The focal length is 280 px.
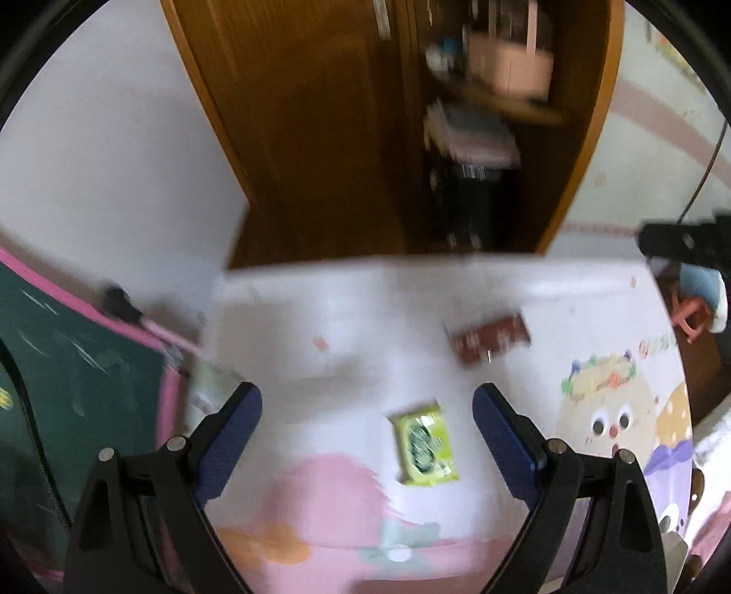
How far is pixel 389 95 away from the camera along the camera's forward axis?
0.918 meters

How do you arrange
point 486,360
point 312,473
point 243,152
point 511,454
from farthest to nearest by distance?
point 243,152, point 486,360, point 312,473, point 511,454

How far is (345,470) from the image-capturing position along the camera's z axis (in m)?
0.230

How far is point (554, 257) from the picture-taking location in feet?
2.851

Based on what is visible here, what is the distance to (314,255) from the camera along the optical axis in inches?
48.56

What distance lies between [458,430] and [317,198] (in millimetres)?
1426

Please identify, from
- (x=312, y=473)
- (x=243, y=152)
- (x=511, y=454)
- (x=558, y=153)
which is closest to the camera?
(x=511, y=454)

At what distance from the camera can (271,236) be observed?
1.324 metres

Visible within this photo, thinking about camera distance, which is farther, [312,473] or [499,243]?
[499,243]

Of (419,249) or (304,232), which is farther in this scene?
(304,232)

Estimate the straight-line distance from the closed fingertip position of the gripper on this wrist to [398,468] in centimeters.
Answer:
14.9

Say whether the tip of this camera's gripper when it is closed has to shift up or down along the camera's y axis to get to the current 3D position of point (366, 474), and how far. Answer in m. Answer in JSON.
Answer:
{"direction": "down", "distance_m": 0.116}

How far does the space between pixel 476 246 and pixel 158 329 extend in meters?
1.197

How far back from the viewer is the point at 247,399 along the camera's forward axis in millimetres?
96

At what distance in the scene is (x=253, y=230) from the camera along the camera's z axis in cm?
135.5

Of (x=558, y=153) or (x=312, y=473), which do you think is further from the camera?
(x=558, y=153)

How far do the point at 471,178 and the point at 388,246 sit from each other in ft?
1.580

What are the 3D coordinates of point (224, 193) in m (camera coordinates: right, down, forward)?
(-0.667, -0.559, 1.149)

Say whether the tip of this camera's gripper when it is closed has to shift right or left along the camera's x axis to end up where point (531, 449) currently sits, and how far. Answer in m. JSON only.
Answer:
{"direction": "right", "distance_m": 0.051}

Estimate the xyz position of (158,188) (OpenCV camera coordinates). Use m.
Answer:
(-0.714, -0.424, 0.717)

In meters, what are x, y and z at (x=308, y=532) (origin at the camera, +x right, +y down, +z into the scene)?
(-0.052, 0.211, 0.202)

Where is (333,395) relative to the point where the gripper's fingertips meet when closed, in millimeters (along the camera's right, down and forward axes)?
(-29, 49, 136)

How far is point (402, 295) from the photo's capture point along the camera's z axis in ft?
1.016

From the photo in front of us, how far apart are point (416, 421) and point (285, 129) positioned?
128.7 centimetres

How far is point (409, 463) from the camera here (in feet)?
0.744

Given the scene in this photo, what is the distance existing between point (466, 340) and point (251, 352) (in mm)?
234

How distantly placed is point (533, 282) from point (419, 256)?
89.3cm
